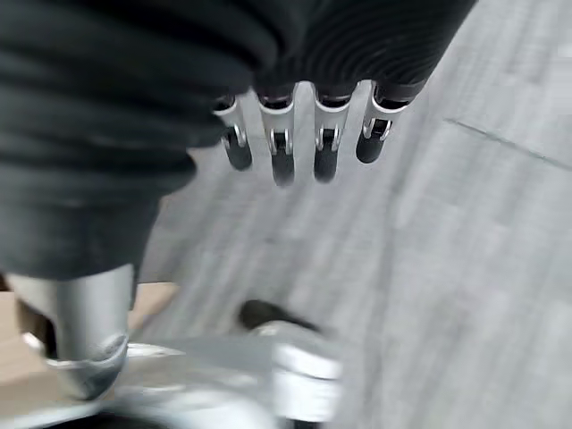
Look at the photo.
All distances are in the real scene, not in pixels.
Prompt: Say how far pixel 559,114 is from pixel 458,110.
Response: It's about 22.3 centimeters.

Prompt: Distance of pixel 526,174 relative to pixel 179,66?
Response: 79.0 centimeters

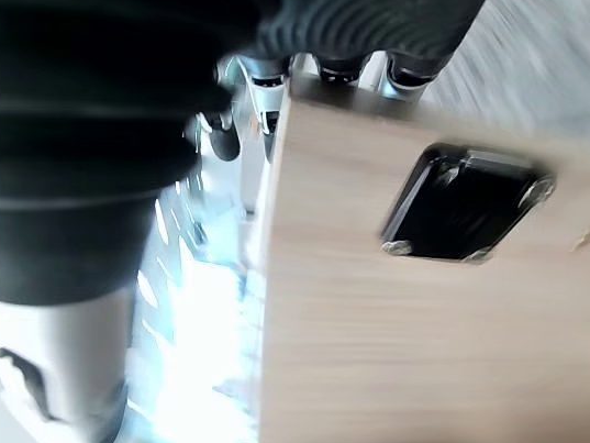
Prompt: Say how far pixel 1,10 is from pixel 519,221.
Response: It's about 15.1 centimeters.

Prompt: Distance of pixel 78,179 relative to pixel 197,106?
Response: 2.7 centimeters

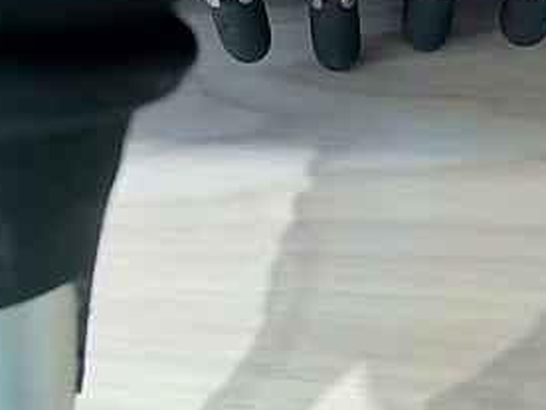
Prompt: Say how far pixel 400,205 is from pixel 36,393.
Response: It's about 11.3 centimeters.

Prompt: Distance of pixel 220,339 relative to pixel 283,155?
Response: 5.5 centimeters

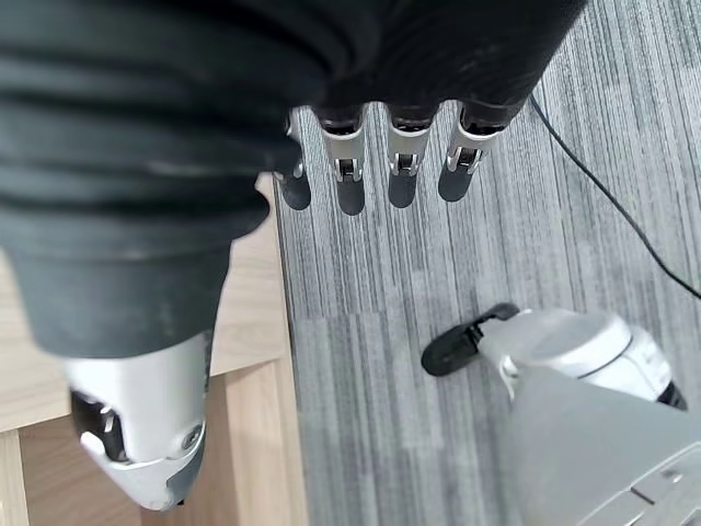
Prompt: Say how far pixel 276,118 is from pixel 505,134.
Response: It's about 63.8 centimeters.

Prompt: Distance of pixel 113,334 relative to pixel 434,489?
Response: 69.0 centimeters

